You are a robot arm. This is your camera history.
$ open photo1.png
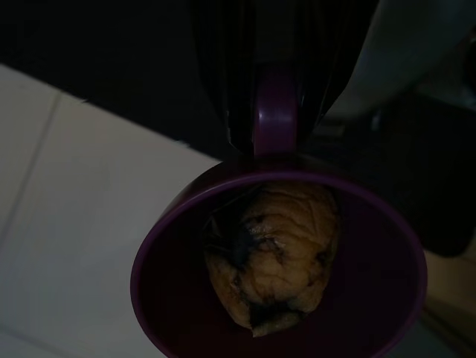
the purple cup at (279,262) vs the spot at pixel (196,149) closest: the purple cup at (279,262)
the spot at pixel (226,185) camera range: 3.3 inches
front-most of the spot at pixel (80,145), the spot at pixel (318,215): the spot at pixel (318,215)
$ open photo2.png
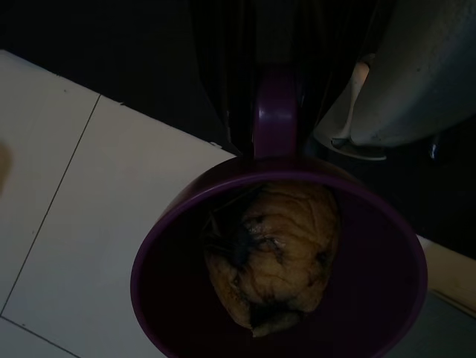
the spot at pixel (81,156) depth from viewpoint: 26.8 inches
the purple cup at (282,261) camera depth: 4.1 inches
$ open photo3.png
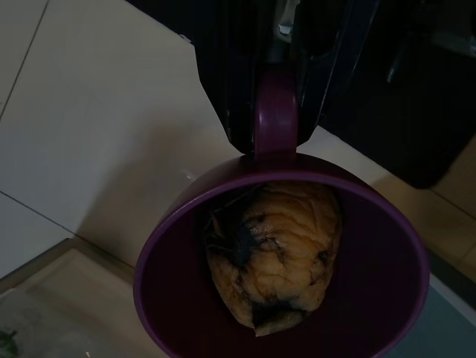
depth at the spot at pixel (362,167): 28.7 inches
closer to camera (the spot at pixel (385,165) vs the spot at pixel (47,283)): the spot at pixel (47,283)
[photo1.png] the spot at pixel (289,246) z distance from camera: 4.0 inches
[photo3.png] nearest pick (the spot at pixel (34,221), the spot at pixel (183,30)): the spot at pixel (183,30)
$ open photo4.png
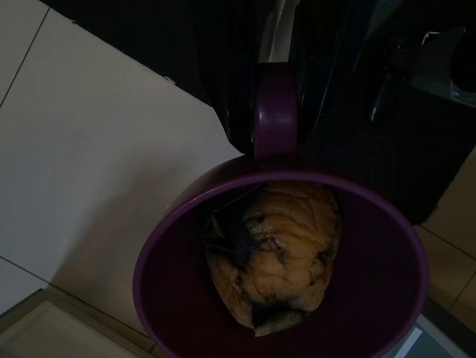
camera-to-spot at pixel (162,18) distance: 24.7 inches
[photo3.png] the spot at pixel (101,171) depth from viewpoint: 29.0 inches
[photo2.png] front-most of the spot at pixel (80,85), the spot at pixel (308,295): the spot at pixel (308,295)
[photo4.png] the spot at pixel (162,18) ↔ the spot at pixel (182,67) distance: 4.3 inches
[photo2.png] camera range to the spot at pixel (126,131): 26.4 inches
